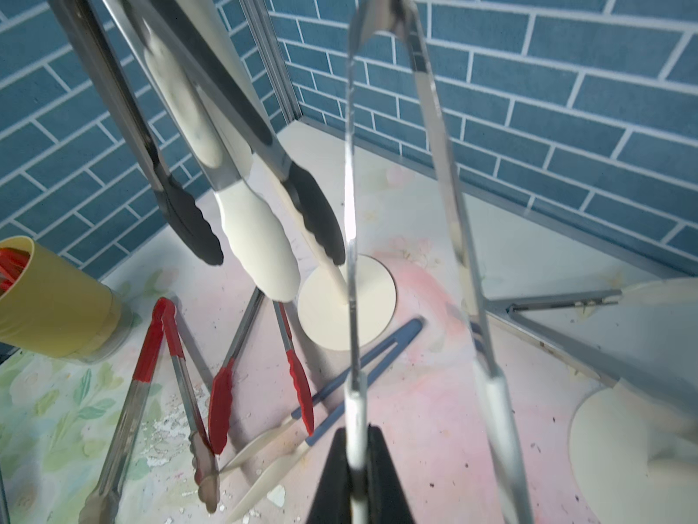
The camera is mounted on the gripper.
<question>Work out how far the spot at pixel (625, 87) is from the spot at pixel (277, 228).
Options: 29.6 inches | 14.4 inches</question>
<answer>14.4 inches</answer>
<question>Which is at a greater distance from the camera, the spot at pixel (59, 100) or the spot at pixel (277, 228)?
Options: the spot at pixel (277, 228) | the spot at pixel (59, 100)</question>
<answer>the spot at pixel (59, 100)</answer>
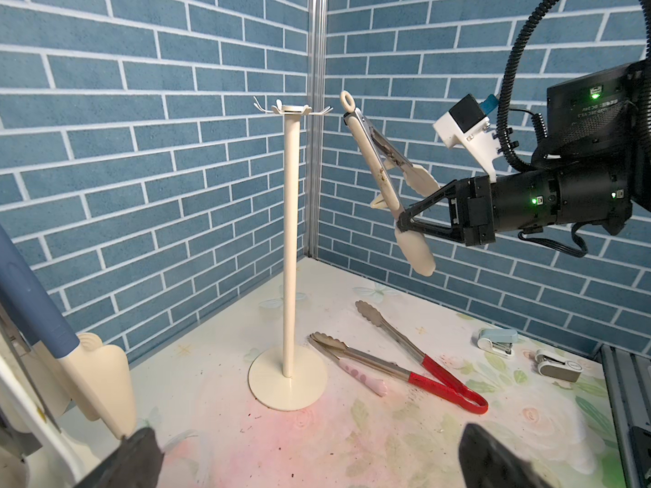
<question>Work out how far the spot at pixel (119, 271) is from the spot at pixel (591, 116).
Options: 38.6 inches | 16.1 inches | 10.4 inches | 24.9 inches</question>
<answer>24.9 inches</answer>
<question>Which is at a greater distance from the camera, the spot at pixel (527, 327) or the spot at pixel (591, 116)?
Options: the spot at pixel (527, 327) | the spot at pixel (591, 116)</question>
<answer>the spot at pixel (527, 327)</answer>
